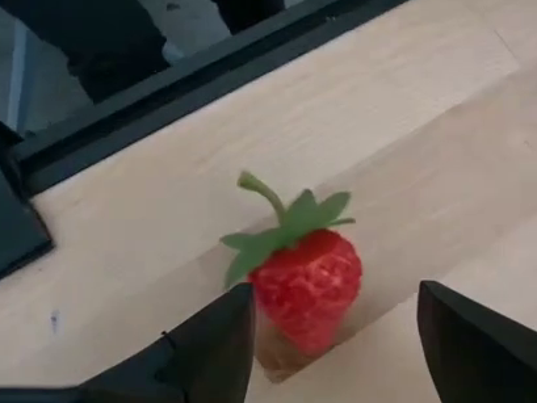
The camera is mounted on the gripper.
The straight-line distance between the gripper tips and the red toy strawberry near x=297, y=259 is 1.4 centimetres.
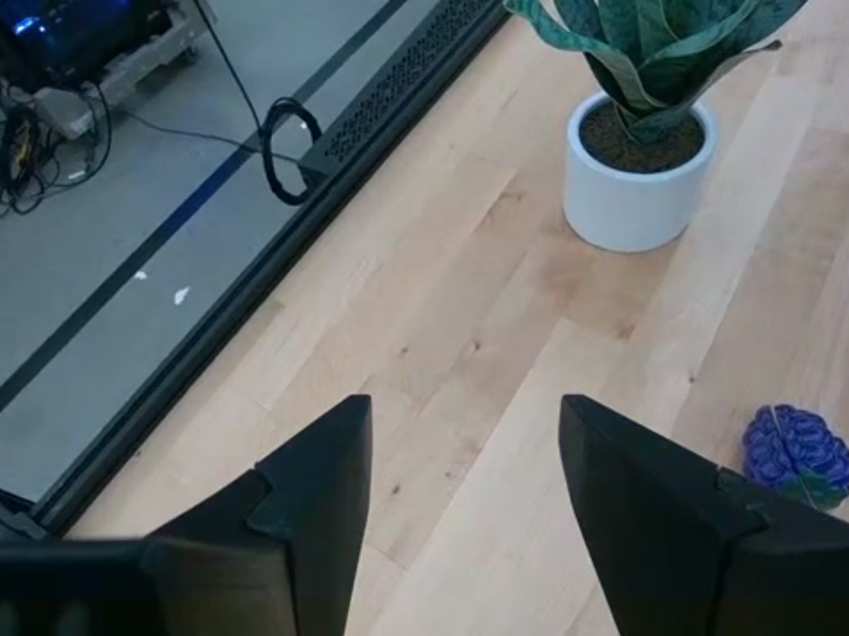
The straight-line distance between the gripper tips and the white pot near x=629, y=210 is 31.6 centimetres.
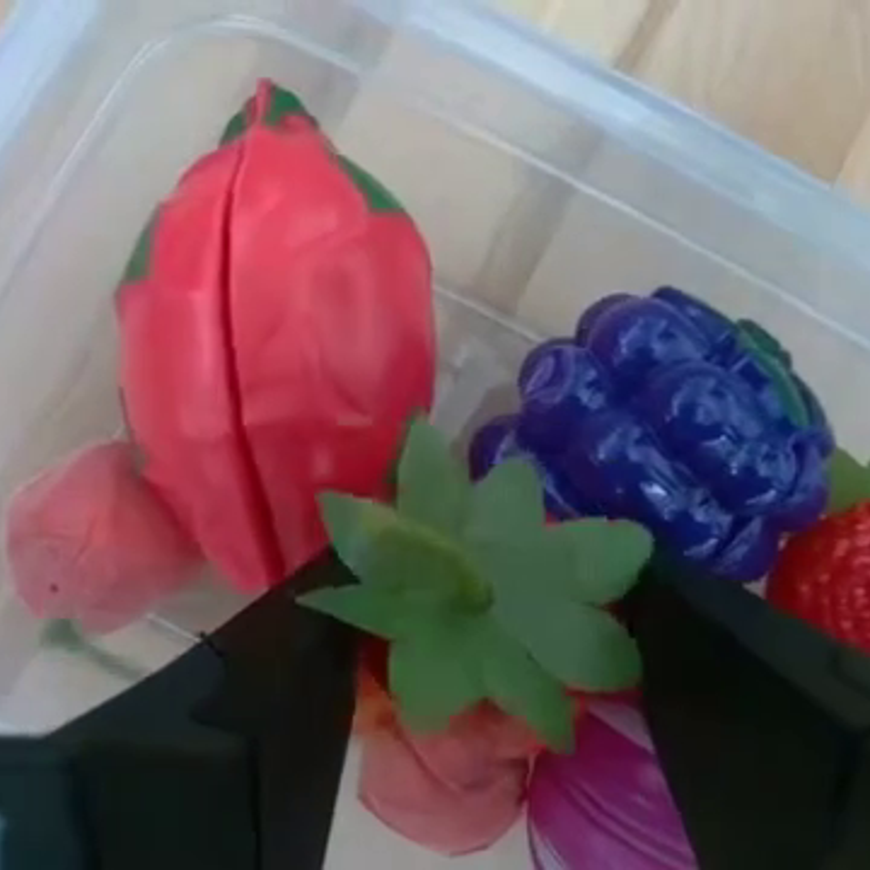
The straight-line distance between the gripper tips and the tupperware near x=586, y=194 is 8.7 centimetres.
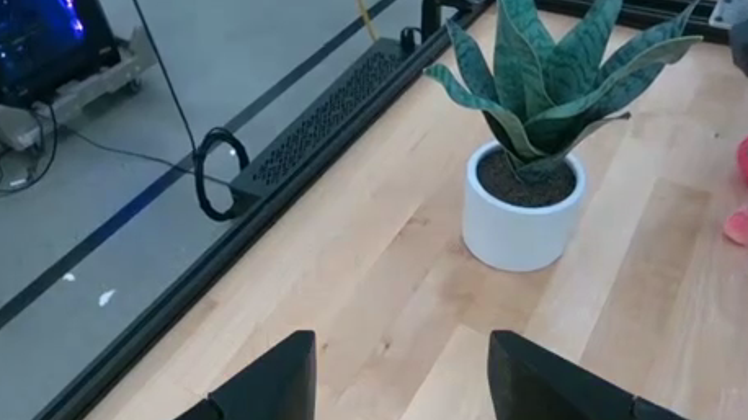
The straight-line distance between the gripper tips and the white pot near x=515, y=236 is 33.9 centimetres.
